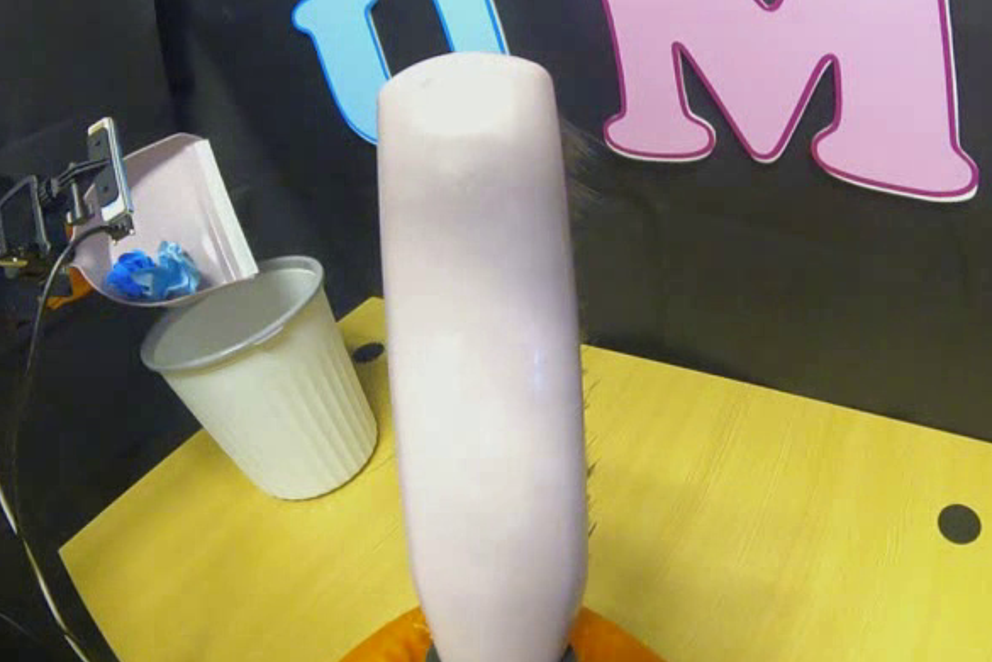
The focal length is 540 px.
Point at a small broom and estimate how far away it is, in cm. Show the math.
Pixel: (480, 398)
Endpoints: (403, 501), (585, 486)
Apparent size = √((585 - 403)² + (501 - 486)²) = 183 px
True size ≈ 3.5 cm
Distance = focal length × true size / apparent size = 540 × 3.5 / 183 = 10.3 cm
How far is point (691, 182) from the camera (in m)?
0.48
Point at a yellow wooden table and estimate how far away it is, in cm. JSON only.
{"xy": [785, 601], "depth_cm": 35.3}
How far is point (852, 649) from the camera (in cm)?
29.6
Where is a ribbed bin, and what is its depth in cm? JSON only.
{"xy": [268, 381], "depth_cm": 46.2}
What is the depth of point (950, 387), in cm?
40.4
